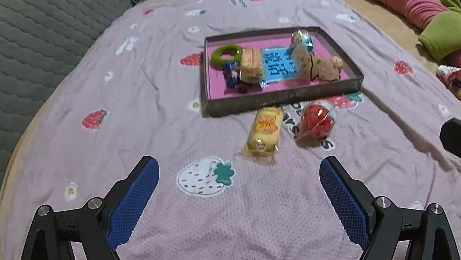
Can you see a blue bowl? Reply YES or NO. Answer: NO.
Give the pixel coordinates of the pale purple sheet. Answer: [142, 77]
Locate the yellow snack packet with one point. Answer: [265, 130]
